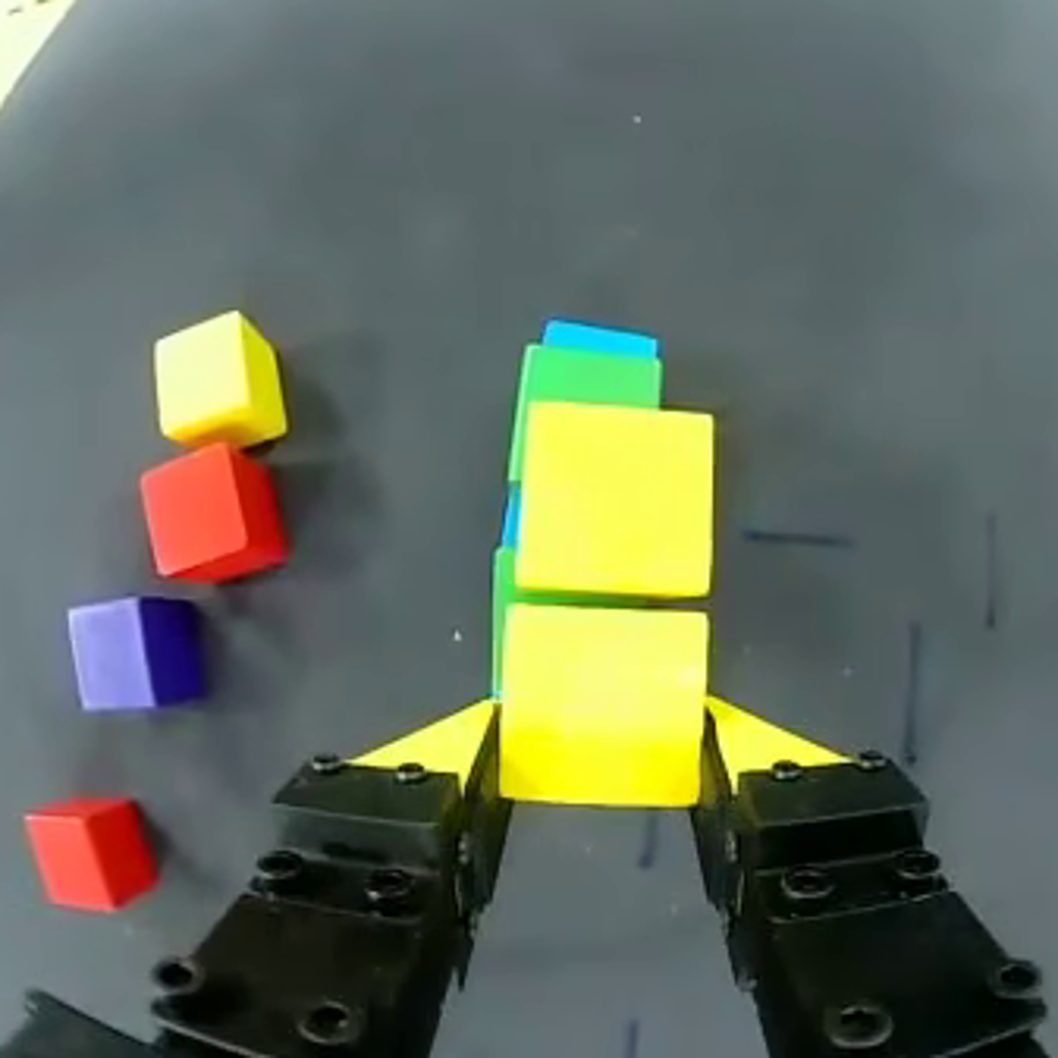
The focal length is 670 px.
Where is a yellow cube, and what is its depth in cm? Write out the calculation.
Position in the image: (604, 707)
Edge pixels: (499, 703), (703, 711)
Apparent span = sqrt((703 - 499)**2 + (711 - 703)**2) = 204 px
Real span ~ 2.9 cm
Distance from the camera = focal length * real span / apparent span = 670 * 2.9 / 204 = 9.5 cm
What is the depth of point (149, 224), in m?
0.195
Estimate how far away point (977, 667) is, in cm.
19.4
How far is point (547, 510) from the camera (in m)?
0.098
